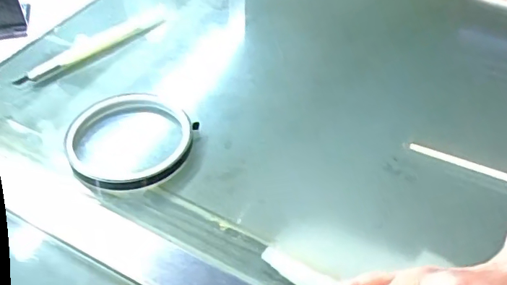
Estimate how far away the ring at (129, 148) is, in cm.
34.7
